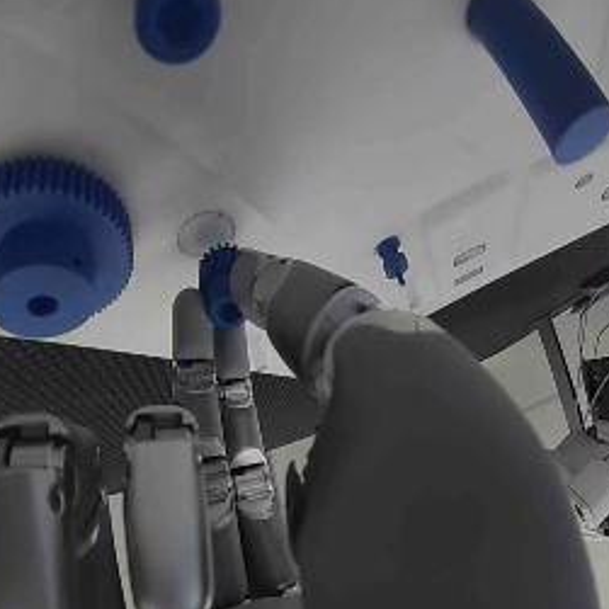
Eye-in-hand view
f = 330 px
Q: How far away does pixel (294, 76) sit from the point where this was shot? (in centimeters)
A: approximately 9 centimeters
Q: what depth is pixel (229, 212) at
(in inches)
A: approximately 5 inches
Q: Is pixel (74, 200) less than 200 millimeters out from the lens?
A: yes
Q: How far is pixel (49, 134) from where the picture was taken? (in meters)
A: approximately 0.07 meters
